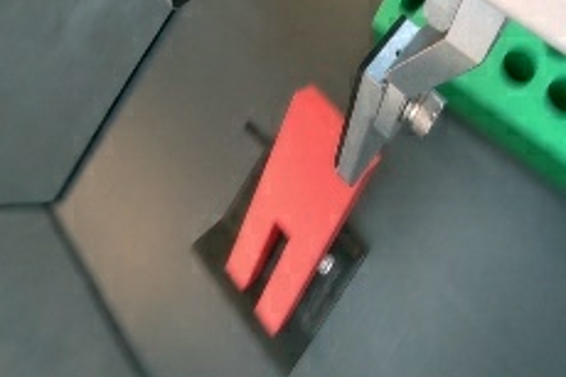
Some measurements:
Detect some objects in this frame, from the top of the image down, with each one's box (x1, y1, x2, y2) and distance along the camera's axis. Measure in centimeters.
1. red plastic part: [226, 86, 379, 335]; 27.9 cm
2. black base plate: [194, 153, 367, 375]; 36.3 cm

